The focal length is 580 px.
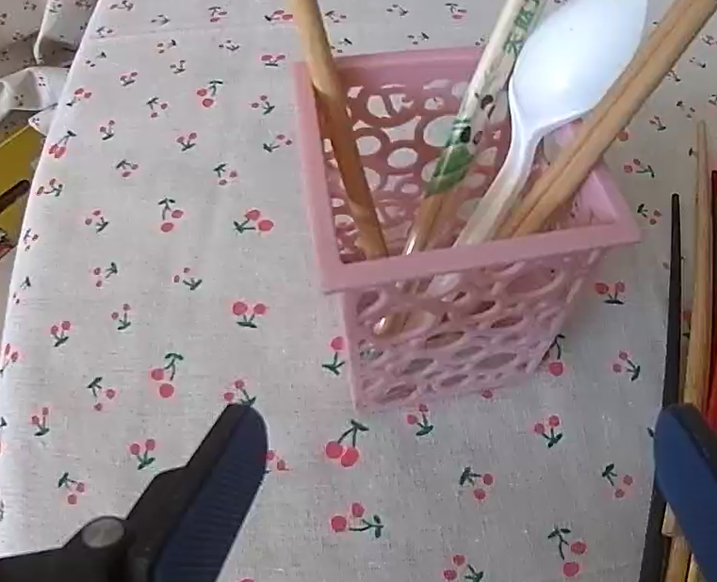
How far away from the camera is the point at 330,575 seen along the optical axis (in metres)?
0.178

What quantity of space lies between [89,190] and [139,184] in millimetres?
28

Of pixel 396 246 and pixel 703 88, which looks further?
pixel 703 88

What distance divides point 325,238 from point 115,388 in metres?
0.134

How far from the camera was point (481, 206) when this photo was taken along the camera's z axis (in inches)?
6.69

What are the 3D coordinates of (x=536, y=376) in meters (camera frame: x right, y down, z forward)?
(0.067, 0.033, 0.213)

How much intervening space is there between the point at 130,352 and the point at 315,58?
0.139 metres

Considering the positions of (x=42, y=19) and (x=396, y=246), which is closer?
(x=396, y=246)

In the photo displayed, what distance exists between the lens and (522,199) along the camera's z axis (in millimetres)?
166

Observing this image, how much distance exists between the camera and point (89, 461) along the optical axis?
197 millimetres

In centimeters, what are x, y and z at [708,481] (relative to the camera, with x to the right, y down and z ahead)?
(5.6, 3.3, 7.9)

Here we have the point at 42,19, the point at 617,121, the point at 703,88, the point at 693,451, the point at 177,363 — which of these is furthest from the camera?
the point at 42,19

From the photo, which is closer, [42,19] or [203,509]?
[203,509]

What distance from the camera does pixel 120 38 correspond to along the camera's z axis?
316 millimetres

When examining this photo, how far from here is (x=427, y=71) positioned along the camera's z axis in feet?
0.527

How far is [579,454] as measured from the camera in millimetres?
196

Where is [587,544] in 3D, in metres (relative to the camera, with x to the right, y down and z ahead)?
(0.077, 0.091, 0.179)

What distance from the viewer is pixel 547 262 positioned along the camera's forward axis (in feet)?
0.442

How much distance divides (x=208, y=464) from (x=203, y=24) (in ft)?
0.992

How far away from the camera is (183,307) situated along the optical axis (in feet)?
0.755

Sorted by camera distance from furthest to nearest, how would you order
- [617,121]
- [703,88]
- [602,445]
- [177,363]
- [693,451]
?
1. [703,88]
2. [177,363]
3. [602,445]
4. [617,121]
5. [693,451]

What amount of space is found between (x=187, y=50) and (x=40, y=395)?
20.7 cm

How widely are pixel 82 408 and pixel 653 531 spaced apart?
0.219 meters
